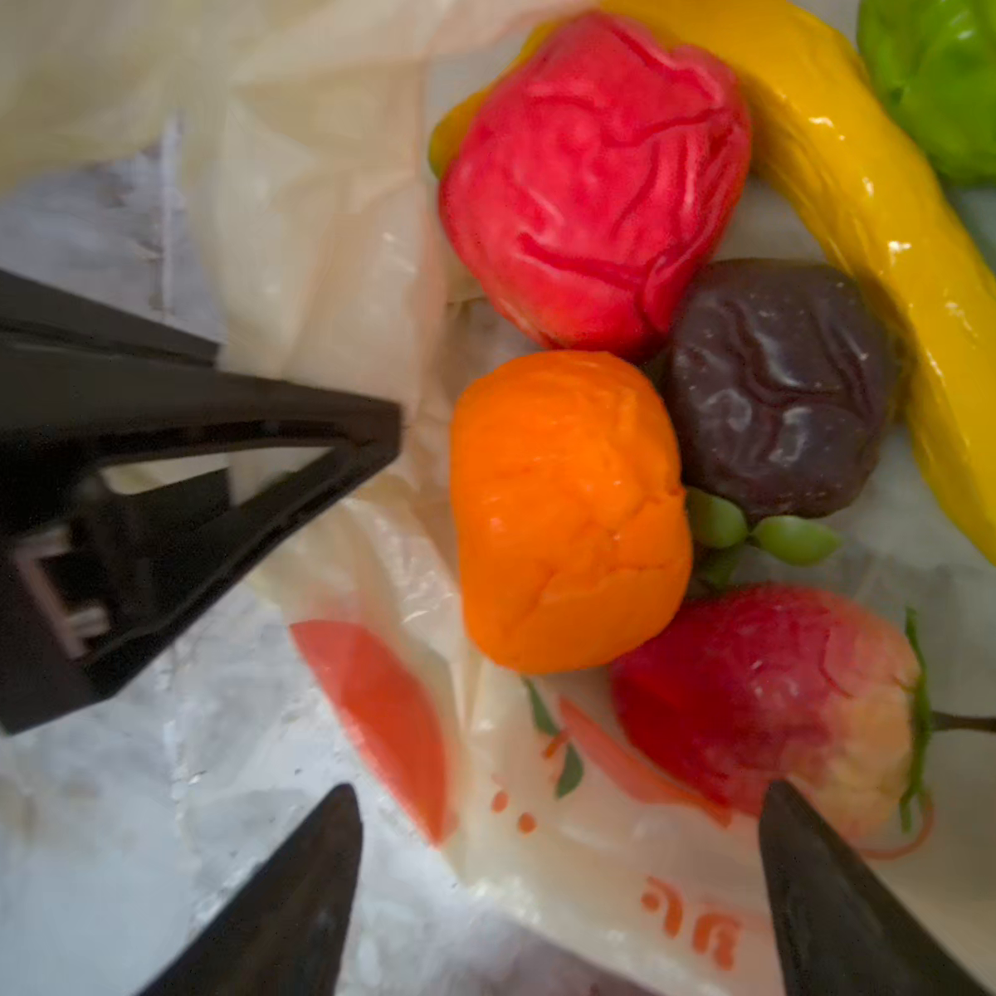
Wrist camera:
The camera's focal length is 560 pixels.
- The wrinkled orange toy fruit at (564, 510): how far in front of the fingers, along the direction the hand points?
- 0.026 m
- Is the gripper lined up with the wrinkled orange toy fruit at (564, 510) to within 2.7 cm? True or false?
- False
